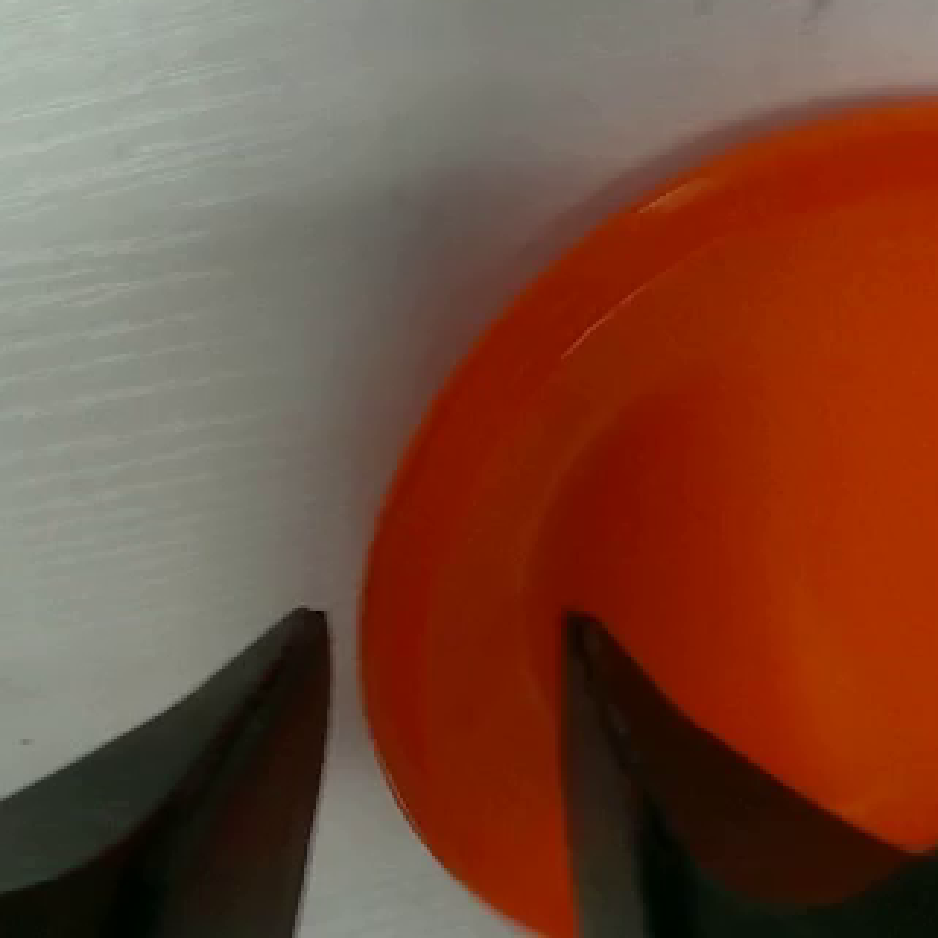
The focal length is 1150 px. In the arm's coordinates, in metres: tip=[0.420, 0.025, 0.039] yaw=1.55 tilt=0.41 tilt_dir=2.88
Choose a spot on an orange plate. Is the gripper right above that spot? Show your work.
Orange plate: at (930, 466)
Going straight down, the gripper lands at: (434, 552)
Offset right in the image ≈ 0.075 m
Offset up in the image ≈ 0.012 m
Image right, in the arm's axes = (cos(yaw), sin(yaw)) = (cos(1.55), sin(1.55)) = (0.021, 1.000)
Image up, in the arm's axes = (-sin(yaw), cos(yaw)) = (-1.000, 0.021)
Move = offset right × image right + offset up × image up = 0.075 × (0.021, 1.000) + 0.012 × (-1.000, 0.021) = (-0.010, 0.075) m
Target = tip + move = (0.420, 0.025) + (-0.010, 0.075) = (0.410, 0.100) m
Length of the move = √((-0.010)² + 0.075²) = 0.076 m
Lined up (within 0.02 m)? 0.076 ≥ 0.02, so no
